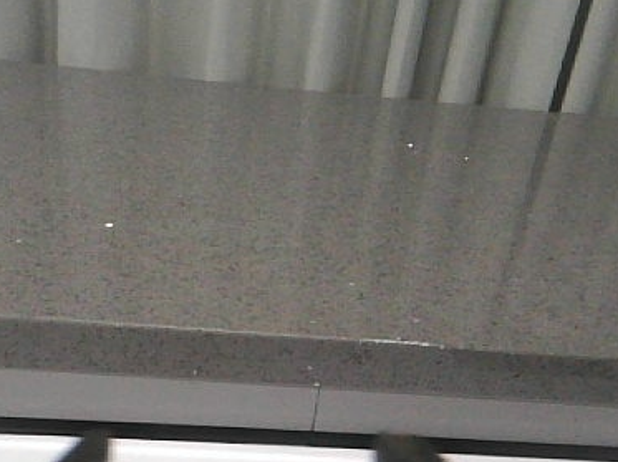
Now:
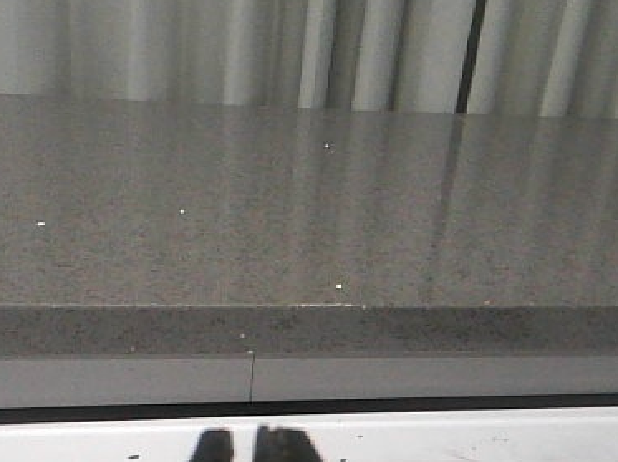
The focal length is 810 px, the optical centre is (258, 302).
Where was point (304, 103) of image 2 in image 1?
[387, 92]
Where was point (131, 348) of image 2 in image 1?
[193, 372]
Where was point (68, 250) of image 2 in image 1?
[135, 258]
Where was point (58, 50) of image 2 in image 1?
[138, 23]
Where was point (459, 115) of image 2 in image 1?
[553, 114]
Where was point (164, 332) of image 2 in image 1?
[228, 358]
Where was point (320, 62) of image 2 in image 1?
[408, 49]
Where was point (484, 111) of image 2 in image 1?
[581, 111]
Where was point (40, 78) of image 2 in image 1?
[117, 52]
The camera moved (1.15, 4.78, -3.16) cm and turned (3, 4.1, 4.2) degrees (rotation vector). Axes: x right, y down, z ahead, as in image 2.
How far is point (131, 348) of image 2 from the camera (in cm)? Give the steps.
In image 1: (193, 372)
Lens distortion: small
Corrected for the turn = (193, 372) rotated by (-3, -4.1, -4.2) degrees = (141, 422)
Parallax in y = 422 - 348 = 74 px
Pixels from centre = 422 - 302 = 120 px
Depth = (focal length * move down - pixels from centre * move ahead) / parallax = (810 * 4.78 - 120 * (-3.16)) / 74 = (3871.8 - (-379.2)) / 74 = 4251 / 74 = 57.4 cm
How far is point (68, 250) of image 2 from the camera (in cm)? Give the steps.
In image 1: (135, 258)
Lens distortion: small
Corrected for the turn = (135, 258) rotated by (-3, -4.1, -4.2) degrees = (74, 312)
Parallax in y = 312 - 250 = 62 px
Pixels from centre = 312 - 302 = 10 px
Depth = (focal length * move down - pixels from centre * move ahead) / parallax = (810 * 4.78 - 10 * (-3.16)) / 62 = (3871.8 - (-31.6)) / 62 = 3903.4 / 62 = 63.0 cm
